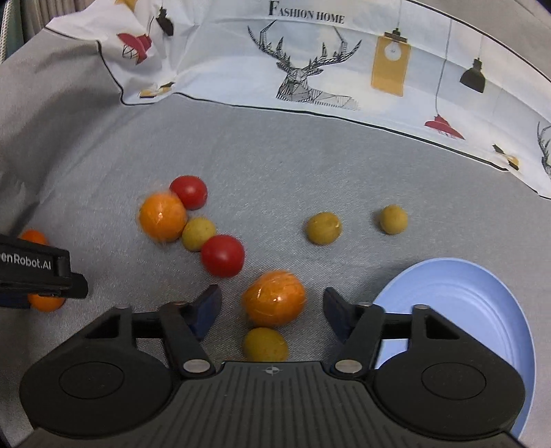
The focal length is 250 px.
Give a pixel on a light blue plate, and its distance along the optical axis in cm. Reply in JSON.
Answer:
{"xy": [475, 303], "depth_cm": 16.9}

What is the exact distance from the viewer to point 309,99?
344 millimetres

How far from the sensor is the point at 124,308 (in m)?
0.086

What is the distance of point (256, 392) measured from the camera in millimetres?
48

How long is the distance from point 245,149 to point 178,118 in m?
0.110

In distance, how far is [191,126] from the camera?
289mm

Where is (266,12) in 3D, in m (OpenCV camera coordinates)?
(-0.010, -0.369, 0.320)

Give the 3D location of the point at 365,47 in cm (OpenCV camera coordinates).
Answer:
(16.0, -31.4, 33.8)

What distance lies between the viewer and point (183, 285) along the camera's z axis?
0.602 feet

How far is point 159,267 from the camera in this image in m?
0.189

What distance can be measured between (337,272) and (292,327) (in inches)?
2.30

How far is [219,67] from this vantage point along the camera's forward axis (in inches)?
15.26

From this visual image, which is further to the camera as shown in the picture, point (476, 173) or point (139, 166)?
point (476, 173)

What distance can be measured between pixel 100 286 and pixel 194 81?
0.331 metres

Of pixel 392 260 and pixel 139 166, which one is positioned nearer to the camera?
pixel 392 260

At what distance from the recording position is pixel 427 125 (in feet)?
1.085

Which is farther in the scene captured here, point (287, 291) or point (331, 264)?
point (331, 264)

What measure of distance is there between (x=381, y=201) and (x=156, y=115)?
11.75 inches

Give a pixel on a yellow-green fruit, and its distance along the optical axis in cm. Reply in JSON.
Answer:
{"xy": [265, 344], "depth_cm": 14.3}
